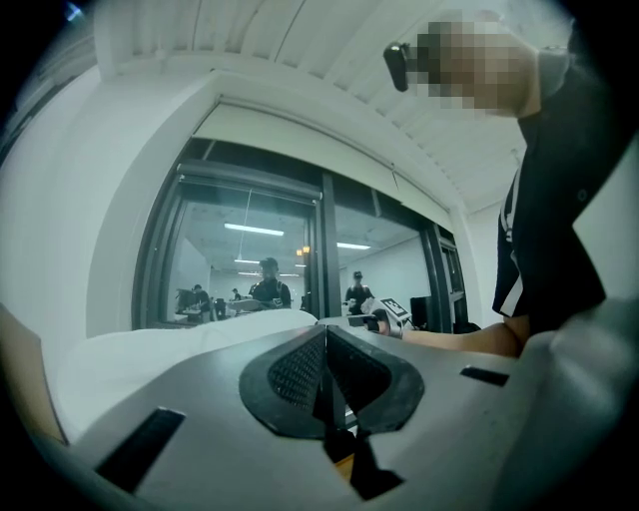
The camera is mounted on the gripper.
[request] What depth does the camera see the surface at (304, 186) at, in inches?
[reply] About 34.5 inches.
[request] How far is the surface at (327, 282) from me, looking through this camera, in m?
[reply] About 0.782 metres.
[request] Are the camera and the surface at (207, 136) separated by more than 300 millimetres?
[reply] Yes.
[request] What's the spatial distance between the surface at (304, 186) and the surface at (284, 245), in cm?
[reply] About 38.8 centimetres.
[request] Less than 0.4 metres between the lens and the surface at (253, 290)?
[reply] No.
